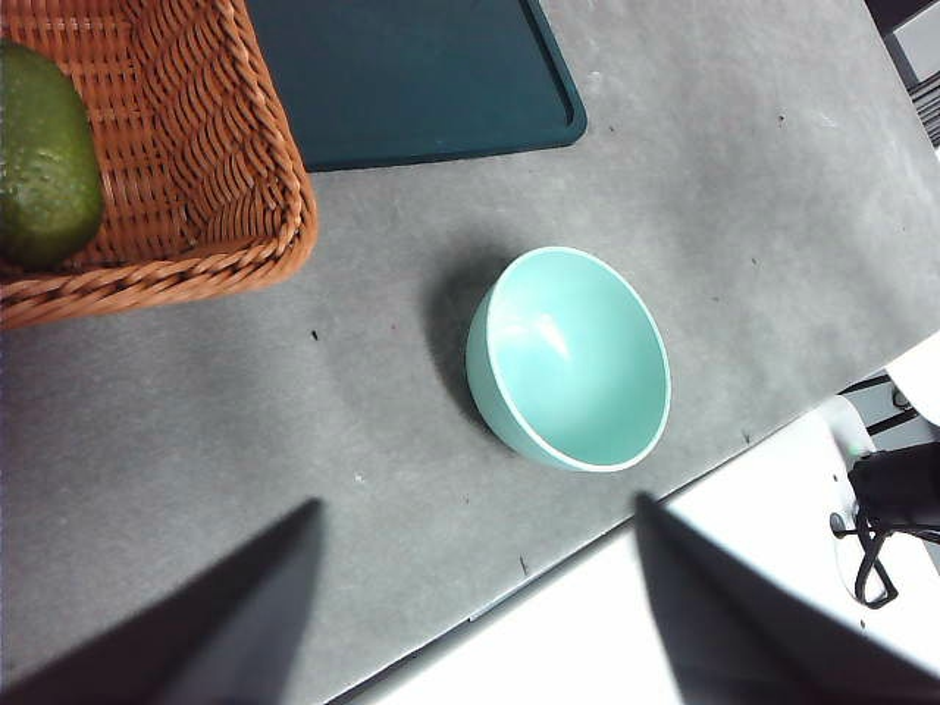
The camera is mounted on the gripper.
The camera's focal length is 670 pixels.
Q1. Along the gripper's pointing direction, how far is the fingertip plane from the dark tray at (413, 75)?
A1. 33.7 centimetres

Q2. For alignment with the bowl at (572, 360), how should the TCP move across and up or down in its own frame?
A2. Right 5.4 centimetres, down 7.3 centimetres

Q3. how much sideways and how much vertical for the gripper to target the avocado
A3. Left 14.9 centimetres, up 5.5 centimetres

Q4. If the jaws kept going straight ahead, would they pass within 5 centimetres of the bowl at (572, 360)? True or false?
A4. False

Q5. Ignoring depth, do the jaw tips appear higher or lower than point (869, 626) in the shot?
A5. Higher

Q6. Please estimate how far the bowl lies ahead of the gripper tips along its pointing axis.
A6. 26.9 centimetres

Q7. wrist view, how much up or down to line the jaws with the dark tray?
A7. Up 8.7 centimetres

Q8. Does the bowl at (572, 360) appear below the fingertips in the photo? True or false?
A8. False

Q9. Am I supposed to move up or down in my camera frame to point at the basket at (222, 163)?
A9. Up

